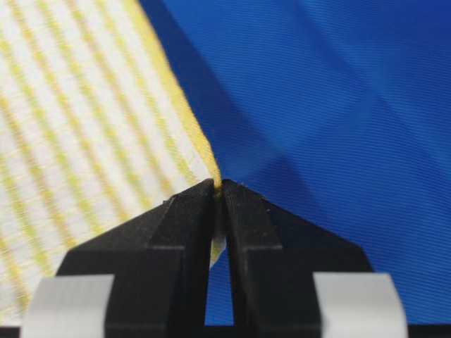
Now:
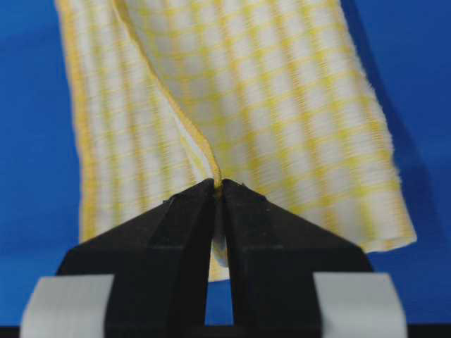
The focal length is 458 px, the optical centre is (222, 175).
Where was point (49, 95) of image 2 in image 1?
out of view
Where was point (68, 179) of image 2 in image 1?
out of view
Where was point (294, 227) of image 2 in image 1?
on the gripper
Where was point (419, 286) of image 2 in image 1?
out of view
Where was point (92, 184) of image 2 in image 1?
out of view
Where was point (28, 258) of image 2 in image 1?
out of view
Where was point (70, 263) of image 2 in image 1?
on the gripper
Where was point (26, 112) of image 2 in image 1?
out of view
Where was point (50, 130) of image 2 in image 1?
out of view
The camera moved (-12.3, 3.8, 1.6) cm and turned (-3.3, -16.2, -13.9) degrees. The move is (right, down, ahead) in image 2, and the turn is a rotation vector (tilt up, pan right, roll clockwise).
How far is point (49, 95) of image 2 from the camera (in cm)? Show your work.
In image 1: out of view, so can't triangulate
Depth by eye ≈ 26.1 cm
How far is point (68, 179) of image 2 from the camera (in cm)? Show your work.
In image 1: out of view, so can't triangulate
Depth by eye ≈ 24.3 cm
